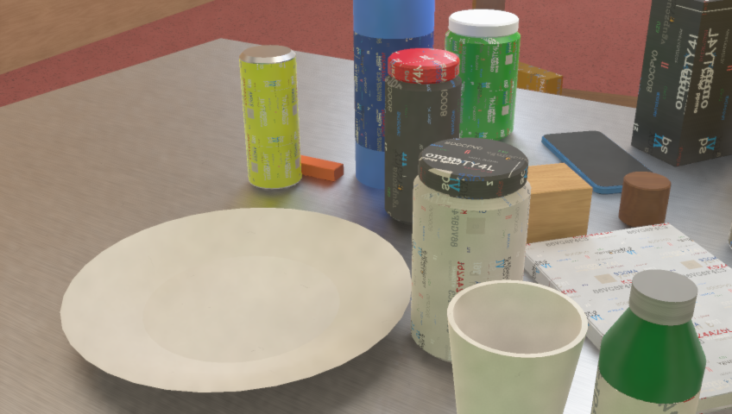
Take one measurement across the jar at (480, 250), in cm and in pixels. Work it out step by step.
True size ≈ 7.2 cm
Endpoints: (412, 249), (525, 251)
Apparent size = √((525 − 412)² + (251 − 249)²) = 113 px
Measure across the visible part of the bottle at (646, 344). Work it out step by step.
True size ≈ 4.7 cm
Endpoints: (603, 338), (703, 352)
Apparent size = √((703 − 603)² + (352 − 338)²) = 101 px
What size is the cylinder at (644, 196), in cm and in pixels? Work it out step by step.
True size ≈ 5.1 cm
Endpoints: (640, 226), (648, 171)
Apparent size = √((648 − 640)² + (226 − 171)²) = 56 px
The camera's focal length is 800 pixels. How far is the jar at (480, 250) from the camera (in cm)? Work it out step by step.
Distance from the camera = focal length × true size ÷ apparent size = 800 × 7.2 ÷ 113 = 51.0 cm
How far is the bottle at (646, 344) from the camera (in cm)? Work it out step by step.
Distance from the camera = focal length × true size ÷ apparent size = 800 × 4.7 ÷ 101 = 37.2 cm
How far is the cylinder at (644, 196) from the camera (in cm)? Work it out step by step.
Distance from the camera = focal length × true size ÷ apparent size = 800 × 5.1 ÷ 56 = 72.9 cm
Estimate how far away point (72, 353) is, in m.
0.552
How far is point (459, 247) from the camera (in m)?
0.493
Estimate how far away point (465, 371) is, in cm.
41.7
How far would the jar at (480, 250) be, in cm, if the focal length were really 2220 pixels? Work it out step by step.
Distance from the camera = focal length × true size ÷ apparent size = 2220 × 7.2 ÷ 113 = 141.5 cm
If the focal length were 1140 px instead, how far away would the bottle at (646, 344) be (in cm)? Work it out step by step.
Distance from the camera = focal length × true size ÷ apparent size = 1140 × 4.7 ÷ 101 = 53.0 cm
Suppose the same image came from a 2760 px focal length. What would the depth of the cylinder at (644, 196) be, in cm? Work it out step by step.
Distance from the camera = focal length × true size ÷ apparent size = 2760 × 5.1 ÷ 56 = 251.4 cm
